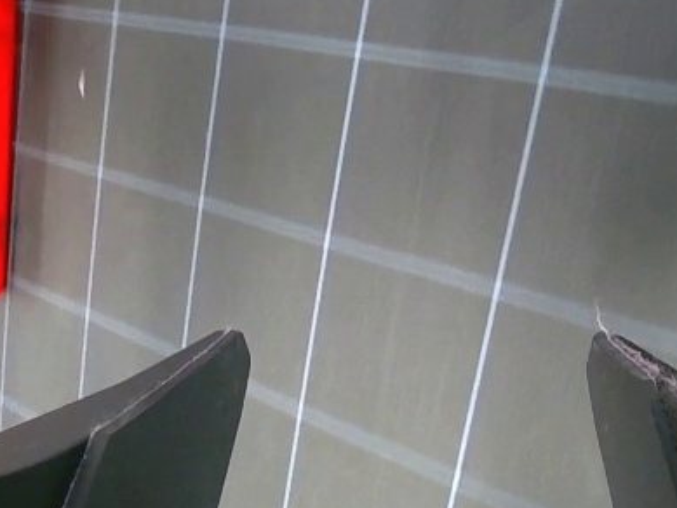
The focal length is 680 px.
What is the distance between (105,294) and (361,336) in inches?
8.98

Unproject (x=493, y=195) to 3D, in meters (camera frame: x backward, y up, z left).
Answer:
(-0.338, 0.029, -0.078)

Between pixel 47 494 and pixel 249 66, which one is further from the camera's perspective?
pixel 249 66

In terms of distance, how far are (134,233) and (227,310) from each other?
0.099 meters

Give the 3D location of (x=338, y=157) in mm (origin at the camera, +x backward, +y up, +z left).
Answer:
(-392, 55, -1)

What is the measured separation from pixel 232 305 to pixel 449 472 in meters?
0.176

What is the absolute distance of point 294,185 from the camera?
16.25 inches

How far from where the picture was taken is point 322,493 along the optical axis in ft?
1.376

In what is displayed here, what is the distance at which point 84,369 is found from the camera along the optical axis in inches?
21.67

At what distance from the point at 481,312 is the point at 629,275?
79 mm

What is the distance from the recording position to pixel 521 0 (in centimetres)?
32.1

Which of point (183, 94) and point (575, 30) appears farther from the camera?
point (183, 94)

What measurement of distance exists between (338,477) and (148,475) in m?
0.326

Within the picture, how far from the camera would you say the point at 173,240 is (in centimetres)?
47.9

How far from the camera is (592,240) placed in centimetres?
31.0

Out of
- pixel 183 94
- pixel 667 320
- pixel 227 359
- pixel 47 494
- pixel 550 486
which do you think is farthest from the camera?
pixel 183 94

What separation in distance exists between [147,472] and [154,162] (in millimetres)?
404

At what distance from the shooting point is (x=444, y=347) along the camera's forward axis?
36.1 cm

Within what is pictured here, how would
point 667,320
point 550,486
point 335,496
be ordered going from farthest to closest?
point 335,496
point 550,486
point 667,320

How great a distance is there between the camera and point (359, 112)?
38.1 cm

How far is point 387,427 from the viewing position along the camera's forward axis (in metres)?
0.387

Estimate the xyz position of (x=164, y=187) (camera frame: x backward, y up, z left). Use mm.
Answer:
(-479, 45, 116)

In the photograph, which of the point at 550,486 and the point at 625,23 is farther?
the point at 550,486
